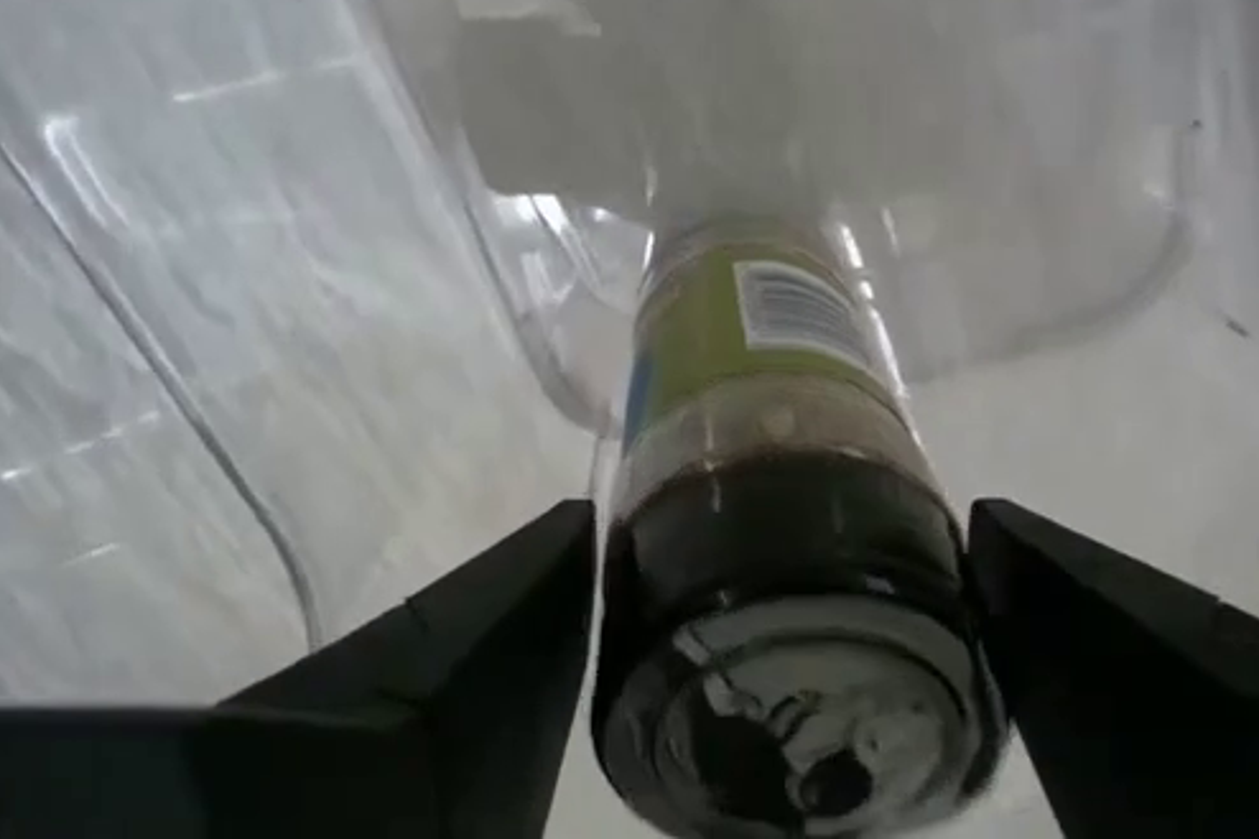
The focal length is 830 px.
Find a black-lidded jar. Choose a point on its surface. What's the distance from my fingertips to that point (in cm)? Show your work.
Where the fingertips would meet: at (787, 532), depth ≈ 11.0 cm
Black-lidded jar: at (796, 715), depth ≈ 8.8 cm
Ahead = object depth − fingertip depth = 8.8 − 11.0 = -2.2 cm
Right of the fingertips ≈ -0.1 cm
Down from the fingertips ≈ 1.6 cm
Distance = √(ahead² + right² + down²) = √((-2.2)² + (-0.1)² + 1.6²) = 2.7 cm
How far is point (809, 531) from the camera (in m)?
0.088
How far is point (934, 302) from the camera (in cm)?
18.1
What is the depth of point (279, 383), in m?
0.187
